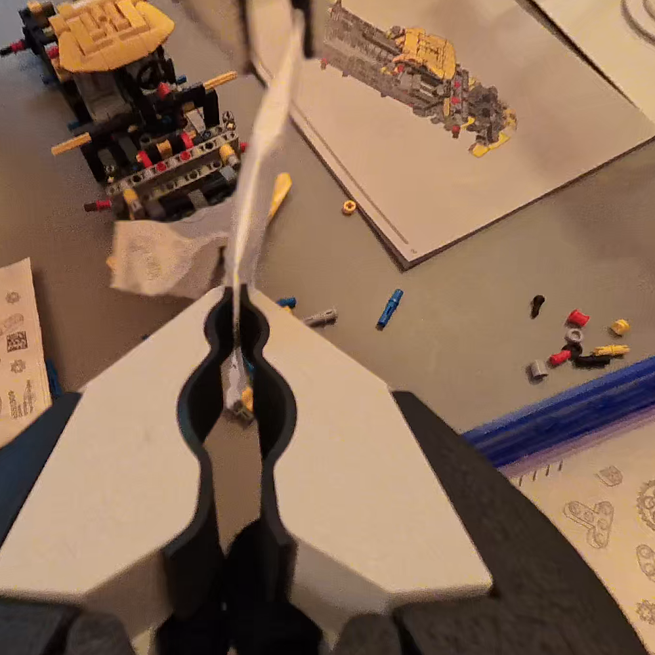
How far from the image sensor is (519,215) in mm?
347

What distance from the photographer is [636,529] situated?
0.745ft

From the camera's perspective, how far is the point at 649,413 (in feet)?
0.82

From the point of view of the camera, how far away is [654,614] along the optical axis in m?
0.21

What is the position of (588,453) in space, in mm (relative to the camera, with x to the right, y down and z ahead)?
(100, 51, 231)

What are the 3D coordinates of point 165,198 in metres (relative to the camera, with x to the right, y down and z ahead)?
(-0.101, -0.077, 0.309)

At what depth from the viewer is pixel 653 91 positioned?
1.283 feet

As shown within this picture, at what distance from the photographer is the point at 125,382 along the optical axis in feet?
0.30

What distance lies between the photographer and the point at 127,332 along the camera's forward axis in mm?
289

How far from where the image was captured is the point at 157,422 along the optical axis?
8.4cm

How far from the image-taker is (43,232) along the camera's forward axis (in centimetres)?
30.9
